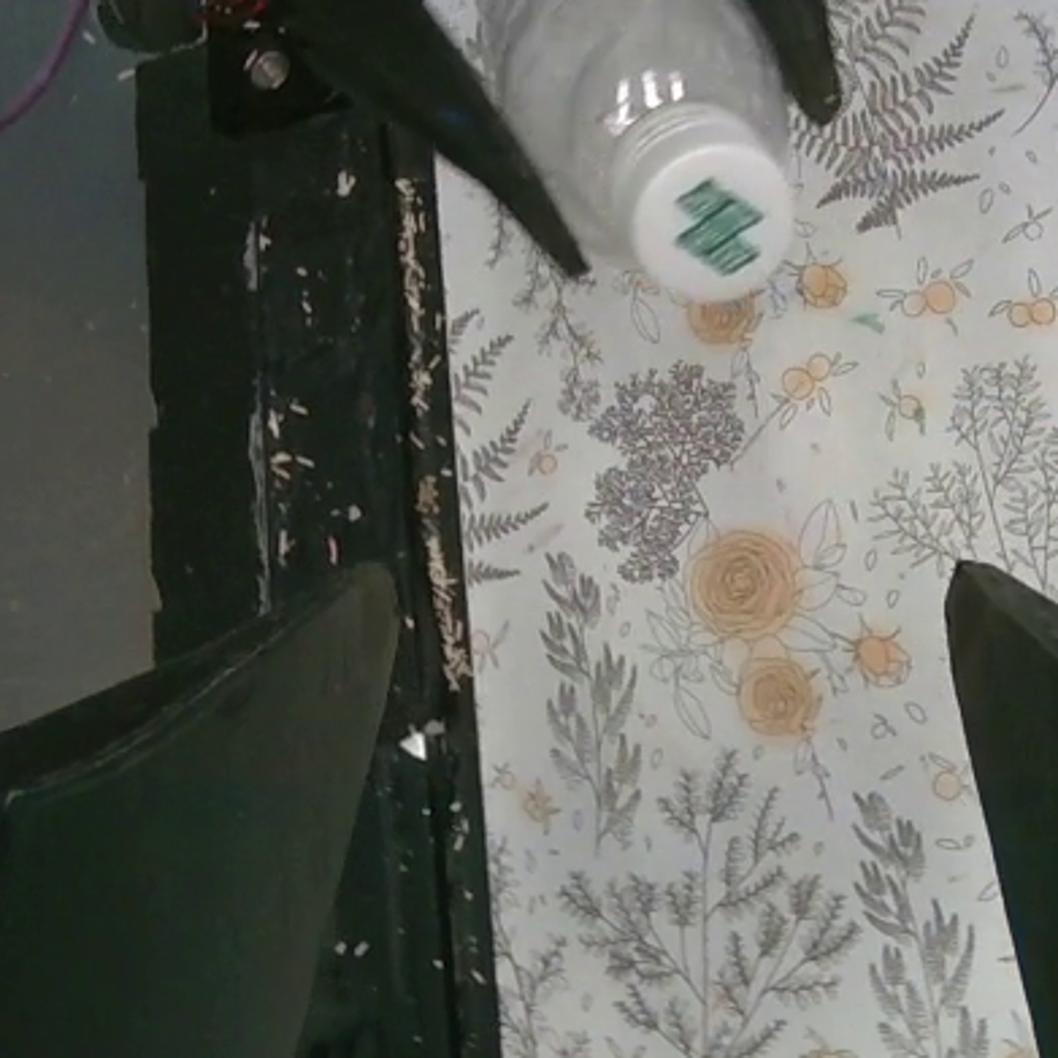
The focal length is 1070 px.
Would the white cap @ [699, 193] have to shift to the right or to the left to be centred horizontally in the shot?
left
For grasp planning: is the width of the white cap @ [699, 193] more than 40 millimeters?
no
